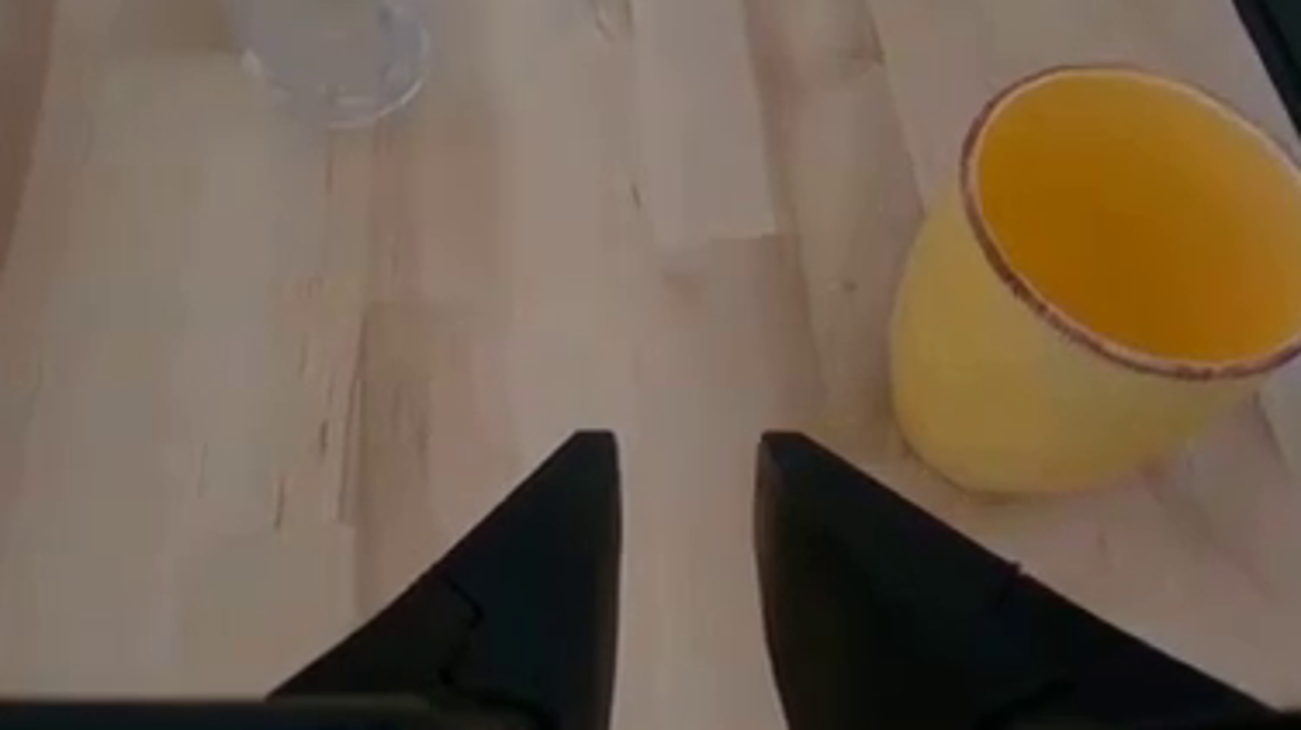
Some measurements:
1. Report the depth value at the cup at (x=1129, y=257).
~0.305 meters
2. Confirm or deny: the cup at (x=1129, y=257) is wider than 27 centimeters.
nope
